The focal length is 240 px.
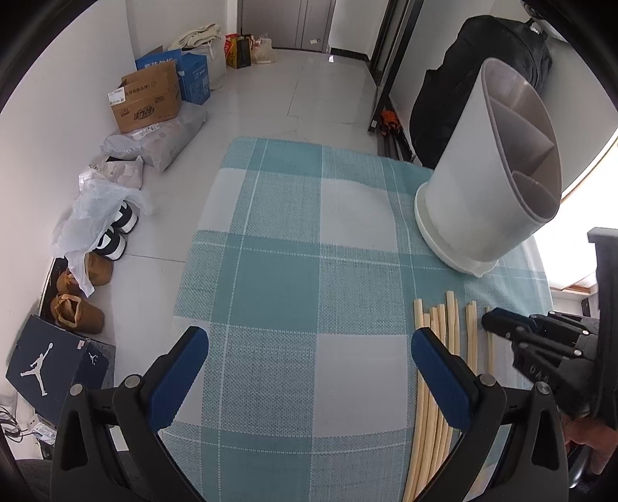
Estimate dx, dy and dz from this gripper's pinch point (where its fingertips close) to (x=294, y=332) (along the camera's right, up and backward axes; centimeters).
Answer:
(-0.9, -1.2, -2.8)

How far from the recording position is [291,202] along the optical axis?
20.6 cm

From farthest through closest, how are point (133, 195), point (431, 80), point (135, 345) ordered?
point (133, 195), point (135, 345), point (431, 80)

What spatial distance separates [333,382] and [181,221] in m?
0.69

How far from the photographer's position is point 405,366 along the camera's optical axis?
0.515ft

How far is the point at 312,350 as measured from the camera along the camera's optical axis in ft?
0.51

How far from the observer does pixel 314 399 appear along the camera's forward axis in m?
0.14

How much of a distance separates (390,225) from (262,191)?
12.2 cm

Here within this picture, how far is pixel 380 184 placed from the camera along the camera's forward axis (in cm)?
23.3

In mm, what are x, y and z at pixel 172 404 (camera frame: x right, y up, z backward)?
(-49, -51, -65)

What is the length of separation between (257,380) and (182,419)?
0.06 m

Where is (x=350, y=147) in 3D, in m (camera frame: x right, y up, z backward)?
(0.175, 0.482, -0.894)

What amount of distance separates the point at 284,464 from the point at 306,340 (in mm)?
92

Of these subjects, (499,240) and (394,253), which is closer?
(499,240)

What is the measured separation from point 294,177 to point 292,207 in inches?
1.51

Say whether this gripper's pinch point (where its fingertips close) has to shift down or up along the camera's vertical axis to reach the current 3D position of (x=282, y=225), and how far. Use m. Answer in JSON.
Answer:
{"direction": "up", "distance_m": 0.066}

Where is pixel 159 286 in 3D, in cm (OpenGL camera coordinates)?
(-41.7, -6.3, -57.1)

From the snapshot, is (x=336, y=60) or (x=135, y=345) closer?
(x=135, y=345)

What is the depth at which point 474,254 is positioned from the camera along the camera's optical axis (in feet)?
0.55

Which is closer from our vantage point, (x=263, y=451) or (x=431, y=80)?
(x=263, y=451)

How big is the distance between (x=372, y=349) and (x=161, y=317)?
58.6 centimetres

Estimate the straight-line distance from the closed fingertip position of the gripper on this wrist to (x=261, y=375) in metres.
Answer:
0.05

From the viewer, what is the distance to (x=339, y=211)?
0.685 ft

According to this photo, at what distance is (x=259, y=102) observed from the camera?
99.4cm

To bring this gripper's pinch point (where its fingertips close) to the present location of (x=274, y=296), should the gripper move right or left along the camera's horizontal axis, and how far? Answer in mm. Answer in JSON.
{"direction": "left", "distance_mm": 24}

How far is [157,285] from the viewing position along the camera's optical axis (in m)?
0.57

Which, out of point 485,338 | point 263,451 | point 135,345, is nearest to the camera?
point 263,451
